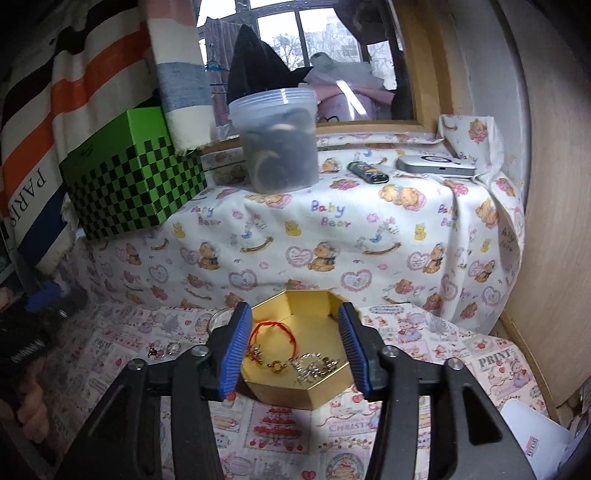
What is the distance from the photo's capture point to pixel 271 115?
185 millimetres

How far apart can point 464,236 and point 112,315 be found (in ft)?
1.72

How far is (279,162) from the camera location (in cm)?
21.0

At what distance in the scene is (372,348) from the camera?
78 millimetres

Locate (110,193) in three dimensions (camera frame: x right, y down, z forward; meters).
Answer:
(-0.216, -0.064, 0.192)

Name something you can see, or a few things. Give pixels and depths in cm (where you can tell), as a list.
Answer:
- lidded plastic tub (279, 144): 20.1 cm
- gold octagonal box (307, 307): 25.4 cm
- red cord bracelet (275, 329)
- clear bangle (218, 319)
- wooden wall (554, 222)
- lighter (368, 172): 21.9 cm

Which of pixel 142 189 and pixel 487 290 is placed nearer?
pixel 142 189

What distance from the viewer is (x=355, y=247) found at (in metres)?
0.23

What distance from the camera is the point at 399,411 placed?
4.6cm

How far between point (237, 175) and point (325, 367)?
27.2 centimetres

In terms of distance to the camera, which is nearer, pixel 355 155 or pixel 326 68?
pixel 355 155

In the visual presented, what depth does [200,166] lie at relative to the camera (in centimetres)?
30.0

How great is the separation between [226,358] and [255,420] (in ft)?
0.44

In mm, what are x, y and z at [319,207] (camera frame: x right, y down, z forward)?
(22, -38, 205)

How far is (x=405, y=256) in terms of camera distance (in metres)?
0.22

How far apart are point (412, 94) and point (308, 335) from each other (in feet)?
1.30

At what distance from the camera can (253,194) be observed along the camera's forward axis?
0.23 meters

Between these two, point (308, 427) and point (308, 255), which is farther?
point (308, 255)
